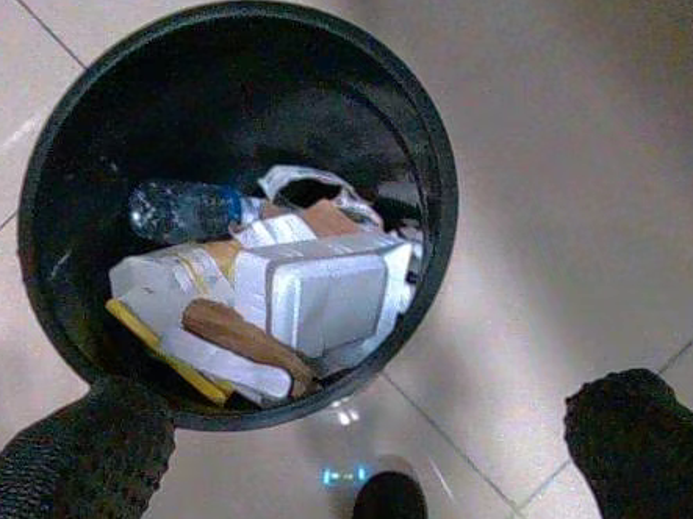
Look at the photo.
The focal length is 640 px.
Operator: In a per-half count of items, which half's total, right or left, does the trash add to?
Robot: left
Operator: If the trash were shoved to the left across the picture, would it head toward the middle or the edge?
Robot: the edge
